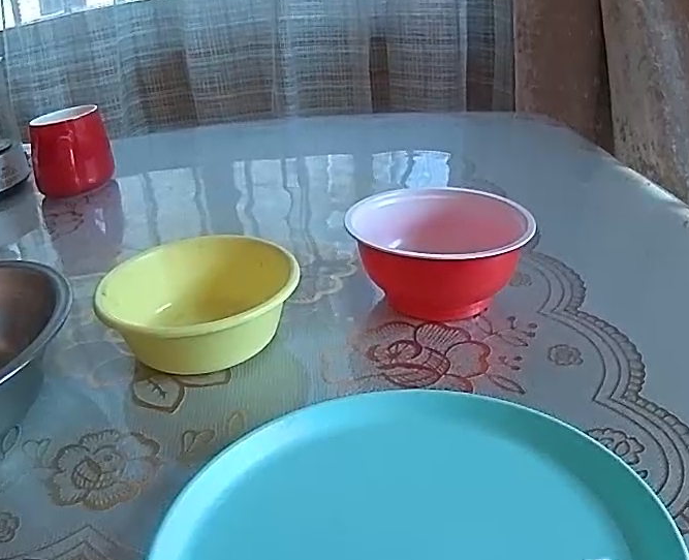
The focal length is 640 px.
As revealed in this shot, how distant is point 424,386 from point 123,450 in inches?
6.12

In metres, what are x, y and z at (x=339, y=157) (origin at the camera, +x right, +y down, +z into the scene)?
(-0.005, -0.136, 0.694)

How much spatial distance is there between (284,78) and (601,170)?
60.3 centimetres

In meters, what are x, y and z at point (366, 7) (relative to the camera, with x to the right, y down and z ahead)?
(0.043, -0.504, 1.095)

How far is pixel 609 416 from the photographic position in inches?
11.66

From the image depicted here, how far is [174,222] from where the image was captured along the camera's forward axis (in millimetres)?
548

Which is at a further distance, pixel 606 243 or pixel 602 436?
pixel 606 243

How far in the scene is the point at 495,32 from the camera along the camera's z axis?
1075 millimetres

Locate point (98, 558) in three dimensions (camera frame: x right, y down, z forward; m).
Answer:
(-0.100, 0.110, 0.225)

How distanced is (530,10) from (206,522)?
0.97 m

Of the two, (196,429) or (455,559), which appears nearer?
(455,559)

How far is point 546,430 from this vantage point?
273 mm

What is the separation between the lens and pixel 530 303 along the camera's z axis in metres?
0.40

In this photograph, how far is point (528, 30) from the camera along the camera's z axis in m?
0.97

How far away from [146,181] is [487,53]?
2.367ft

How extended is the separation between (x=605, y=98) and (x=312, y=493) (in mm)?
971

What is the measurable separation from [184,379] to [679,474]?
26.0cm

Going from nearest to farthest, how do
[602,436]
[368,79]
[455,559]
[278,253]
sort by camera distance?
1. [455,559]
2. [602,436]
3. [278,253]
4. [368,79]

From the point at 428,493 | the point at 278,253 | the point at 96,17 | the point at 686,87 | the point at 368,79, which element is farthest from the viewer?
the point at 368,79

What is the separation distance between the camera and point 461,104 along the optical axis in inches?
44.91

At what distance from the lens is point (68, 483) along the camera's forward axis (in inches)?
10.42

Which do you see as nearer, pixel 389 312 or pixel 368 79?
pixel 389 312

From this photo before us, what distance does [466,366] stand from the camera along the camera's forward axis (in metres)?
0.34
